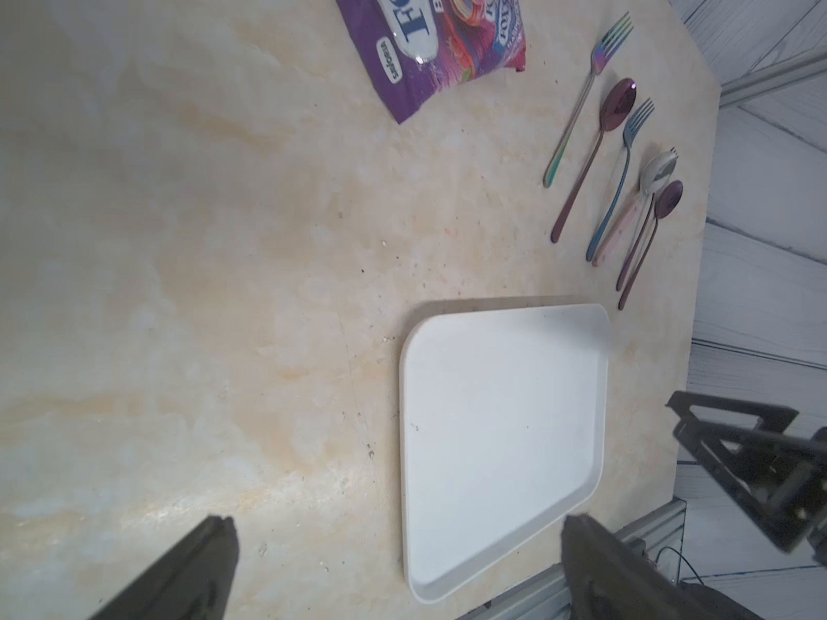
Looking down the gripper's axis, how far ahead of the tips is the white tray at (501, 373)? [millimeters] about 208 mm
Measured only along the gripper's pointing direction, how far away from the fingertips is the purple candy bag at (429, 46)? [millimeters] about 204 mm
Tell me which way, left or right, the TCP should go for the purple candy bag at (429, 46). right
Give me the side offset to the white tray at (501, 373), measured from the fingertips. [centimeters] right 11.2 cm
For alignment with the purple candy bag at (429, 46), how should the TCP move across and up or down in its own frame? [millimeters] right 29 mm, up 134 mm
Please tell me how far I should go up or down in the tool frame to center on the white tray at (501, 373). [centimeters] down 10.0 cm
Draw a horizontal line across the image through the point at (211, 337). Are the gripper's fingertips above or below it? below
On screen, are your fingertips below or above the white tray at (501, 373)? below
